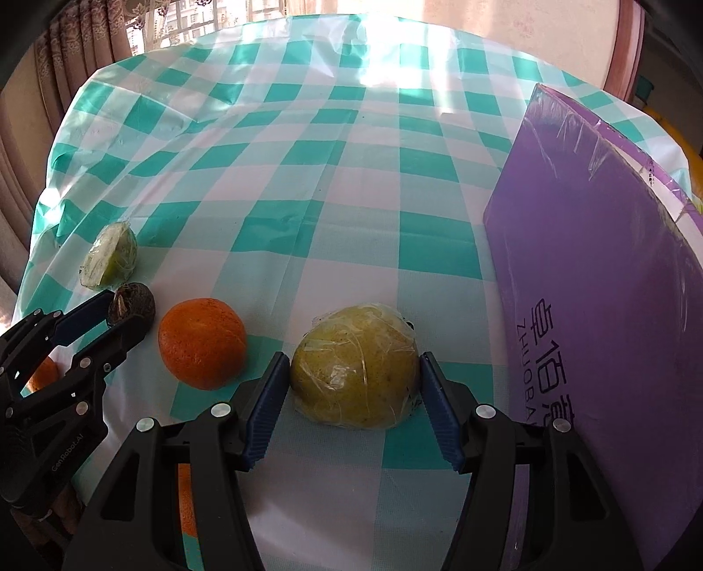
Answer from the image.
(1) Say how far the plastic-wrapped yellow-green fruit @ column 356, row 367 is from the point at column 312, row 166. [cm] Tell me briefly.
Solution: ~19.8 cm
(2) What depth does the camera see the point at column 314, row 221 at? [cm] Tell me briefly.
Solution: Approximately 18.5 cm.
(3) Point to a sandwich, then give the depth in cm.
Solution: I don't see the sandwich anywhere in the frame.
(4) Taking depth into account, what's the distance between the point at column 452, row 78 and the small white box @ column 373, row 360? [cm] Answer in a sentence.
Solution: I don't see any small white box in this image.
